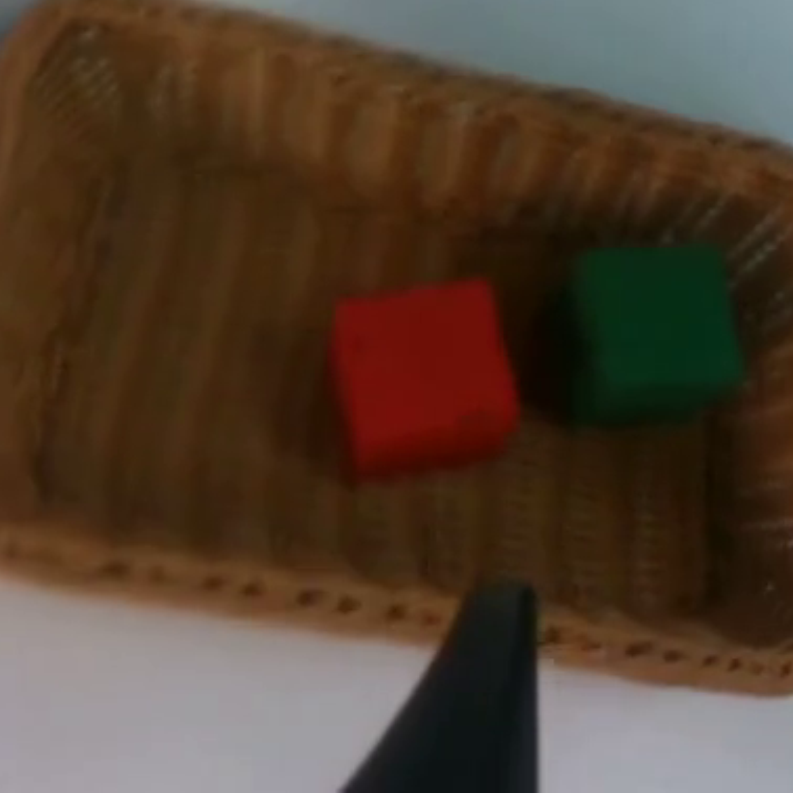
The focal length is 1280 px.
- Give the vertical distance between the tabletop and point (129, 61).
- roughly 5.0cm
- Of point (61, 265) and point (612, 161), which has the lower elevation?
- point (61, 265)
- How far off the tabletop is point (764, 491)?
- roughly 3.3cm
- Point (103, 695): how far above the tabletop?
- roughly 0.0cm
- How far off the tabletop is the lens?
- roughly 42.3cm
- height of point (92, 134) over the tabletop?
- roughly 3.0cm
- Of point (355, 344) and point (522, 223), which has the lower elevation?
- point (522, 223)
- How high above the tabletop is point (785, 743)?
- roughly 0.0cm
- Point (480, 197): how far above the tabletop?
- roughly 2.5cm
